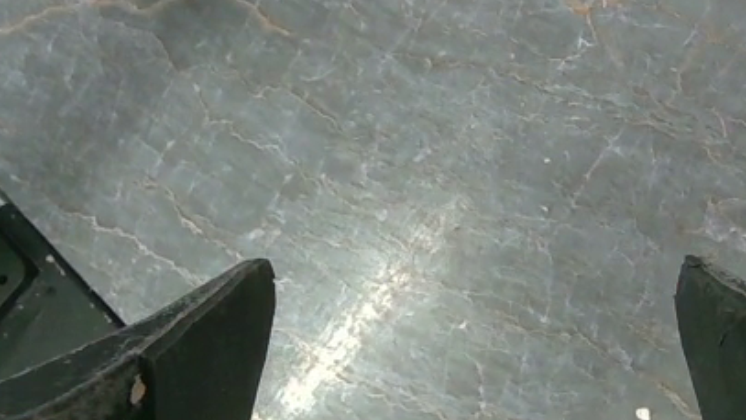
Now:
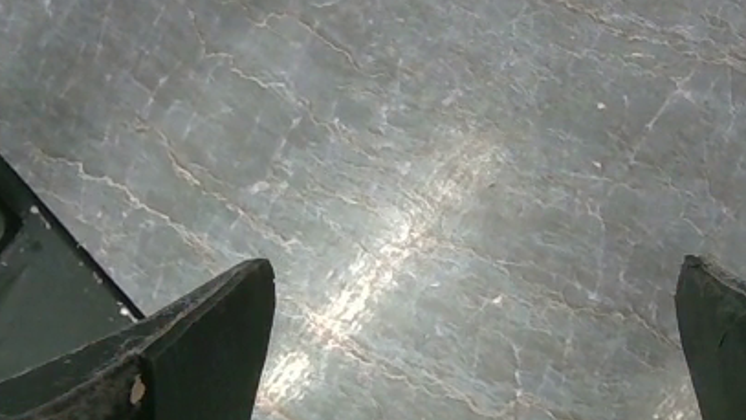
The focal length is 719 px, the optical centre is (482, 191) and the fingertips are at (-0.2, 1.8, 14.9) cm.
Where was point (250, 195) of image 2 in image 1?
[247, 241]
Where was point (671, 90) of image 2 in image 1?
[604, 146]
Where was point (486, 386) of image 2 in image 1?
[454, 400]
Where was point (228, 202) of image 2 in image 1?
[227, 248]
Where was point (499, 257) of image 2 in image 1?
[464, 288]
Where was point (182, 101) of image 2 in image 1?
[187, 162]
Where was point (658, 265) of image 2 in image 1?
[598, 291]
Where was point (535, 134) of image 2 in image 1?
[493, 184]
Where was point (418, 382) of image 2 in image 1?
[395, 399]
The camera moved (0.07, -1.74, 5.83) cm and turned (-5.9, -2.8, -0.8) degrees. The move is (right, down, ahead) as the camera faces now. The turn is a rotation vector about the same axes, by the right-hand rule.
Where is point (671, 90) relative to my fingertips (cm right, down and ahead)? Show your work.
Same point in image 1: (604, 146)
Lens distortion: small
Without the rotation = (604, 146) rotated by (5.9, 2.8, 0.8) degrees = (643, 72)
Shift in x = 643 - 671 = -28 px
Pixels from centre = 643 - 482 = 161 px
Depth = (focal length · move right - pixels from centre · move ahead) / shift = (719 · 0.07 - 161 · 5.83) / (-28) = (50.33 - 938.63) / (-28) = -888.3 / (-28) = 31.7 cm
Right of the camera = (x - centre x) · depth / focal length = (671 - 482) · 31.7 / 719 = 8.3 cm
Down from the camera = (y - centre y) · depth / focal length = (90 - 191) · 31.7 / 719 = -4.5 cm
Offset = (right, down, depth) - fingertips = (8.3, -4.5, 31.7) - (-0.2, 1.8, 14.9) = (8.5, -6.3, 16.8) cm
If I closed now, would that point be between the fingertips? no
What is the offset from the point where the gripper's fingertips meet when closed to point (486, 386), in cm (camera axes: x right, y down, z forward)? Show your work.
Same point in image 1: (454, 400)
Lens distortion: small
Without the rotation = (454, 400) rotated by (5.9, 2.8, 0.8) degrees = (487, 321)
Shift in y = 321 - 386 = -65 px
Pixels from centre = 321 - 191 = 130 px
Depth = (focal length · move down - pixels from centre · move ahead) / shift = (719 · (-1.74) - 130 · 5.83) / (-65) = (-1251.06 - 757.9) / (-65) = -2008.96 / (-65) = 30.9 cm
Right of the camera = (x - centre x) · depth / focal length = (486 - 482) · 30.9 / 719 = 0.2 cm
Down from the camera = (y - centre y) · depth / focal length = (386 - 191) · 30.9 / 719 = 8.4 cm
Offset = (right, down, depth) - fingertips = (0.2, 8.4, 30.9) - (-0.2, 1.8, 14.9) = (0.4, 6.6, 16.0) cm
If I closed now, would that point be between the fingertips? no
